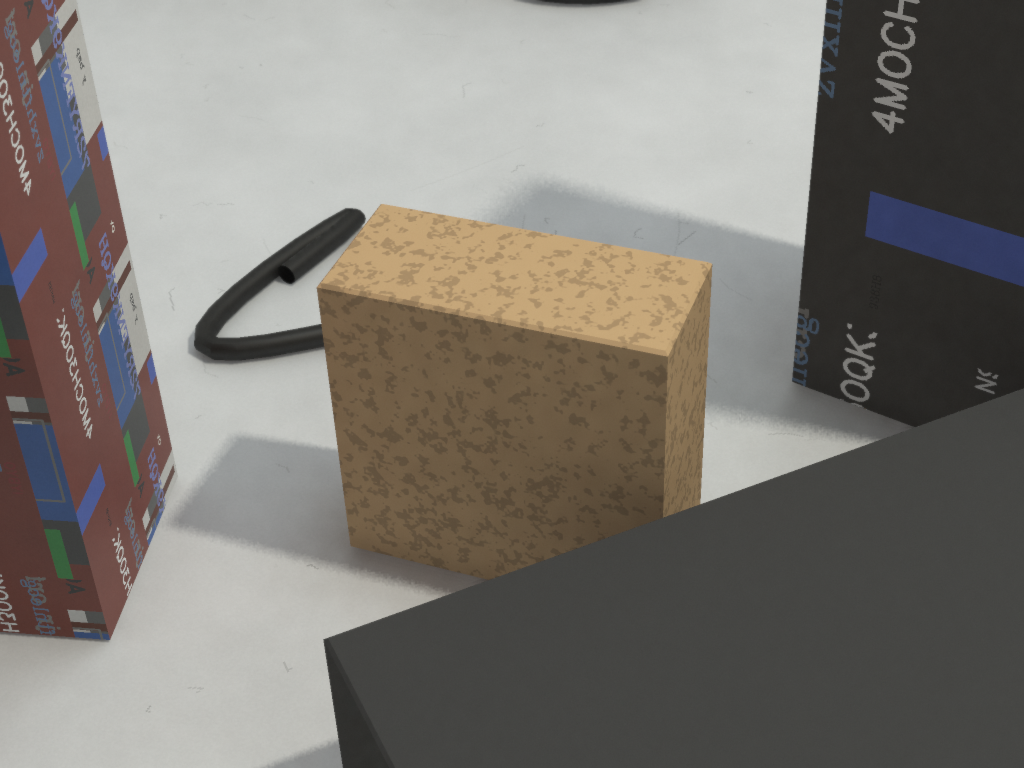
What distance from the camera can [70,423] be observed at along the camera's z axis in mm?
366

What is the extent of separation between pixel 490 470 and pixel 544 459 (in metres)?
0.01

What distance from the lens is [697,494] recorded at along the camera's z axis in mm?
411

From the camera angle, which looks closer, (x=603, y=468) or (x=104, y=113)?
(x=603, y=468)

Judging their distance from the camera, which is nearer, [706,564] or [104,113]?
[706,564]

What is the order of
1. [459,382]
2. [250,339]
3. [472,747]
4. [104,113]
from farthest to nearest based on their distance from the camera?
[104,113], [250,339], [459,382], [472,747]

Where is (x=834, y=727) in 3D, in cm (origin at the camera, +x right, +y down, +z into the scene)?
(5.9, 6.3, 31.1)

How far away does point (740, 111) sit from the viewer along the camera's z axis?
1.899 ft

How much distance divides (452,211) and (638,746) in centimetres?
26.1

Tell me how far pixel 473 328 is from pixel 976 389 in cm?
14.4

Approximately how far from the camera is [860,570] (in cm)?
34.2

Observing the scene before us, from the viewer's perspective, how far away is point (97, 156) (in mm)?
373

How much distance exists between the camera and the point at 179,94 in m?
0.60

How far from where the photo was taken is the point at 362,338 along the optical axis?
1.229 feet

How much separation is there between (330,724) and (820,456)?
14.8 centimetres

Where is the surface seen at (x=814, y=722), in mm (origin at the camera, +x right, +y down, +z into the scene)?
(56, 62, 312)

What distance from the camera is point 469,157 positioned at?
0.56 metres
